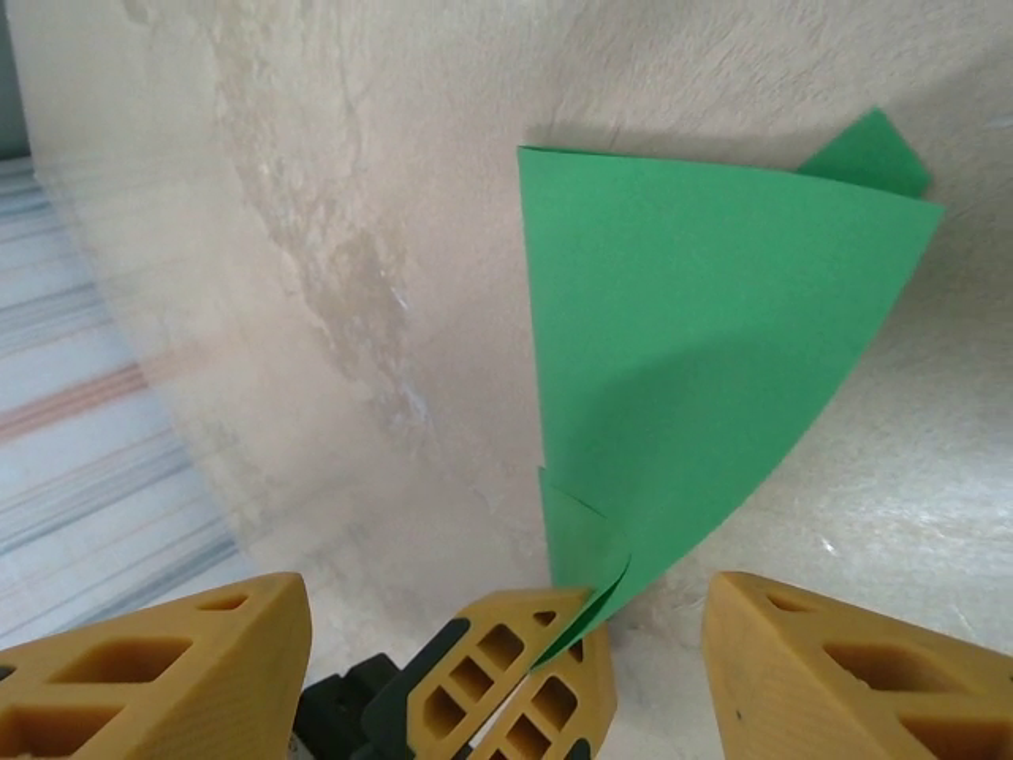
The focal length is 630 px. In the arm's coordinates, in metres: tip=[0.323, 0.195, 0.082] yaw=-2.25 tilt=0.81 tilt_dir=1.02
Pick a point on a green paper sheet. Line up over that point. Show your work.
Green paper sheet: pixel (708, 296)
Spot straight below the gripper: (740, 416)
Offset right in the image ≈ -0.011 m
Offset up in the image ≈ 0.025 m
Image right, in the arm's axes = (cos(yaw), sin(yaw)) = (cos(-2.25), sin(-2.25)) = (-0.628, -0.778)
Image up, in the arm's axes = (-sin(yaw), cos(yaw)) = (0.778, -0.628)
Move = offset right × image right + offset up × image up = -0.011 × (-0.628, -0.778) + 0.025 × (0.778, -0.628) = (0.026, -0.007) m
New position = tip + move = (0.323, 0.195) + (0.026, -0.007) = (0.349, 0.188) m
Distance to move = √(0.026² + (-0.007)²) = 0.027 m
Lined up to begin with (within 0.02 m)? 0.027 ≥ 0.02, so no
